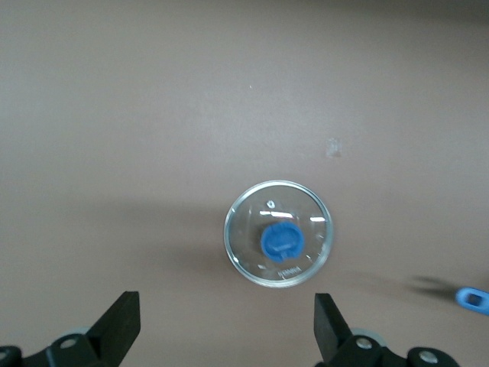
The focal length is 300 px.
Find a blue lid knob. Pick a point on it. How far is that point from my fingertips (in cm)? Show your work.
Where the fingertips would meet: pixel (228, 298), depth ≈ 16.4 cm
Blue lid knob: pixel (283, 238), depth ≈ 42.4 cm
Ahead = object depth - fingertip depth = 42.4 - 16.4 = 26.0 cm
Right of the fingertips ≈ 6.2 cm
Down from the fingertips ≈ 1.2 cm
Total distance = √(ahead² + right² + down²) = √(26.0² + 6.2² + 1.2²) = 26.8 cm
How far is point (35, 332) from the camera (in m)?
0.47
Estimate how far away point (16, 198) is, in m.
0.45
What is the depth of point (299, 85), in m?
0.46
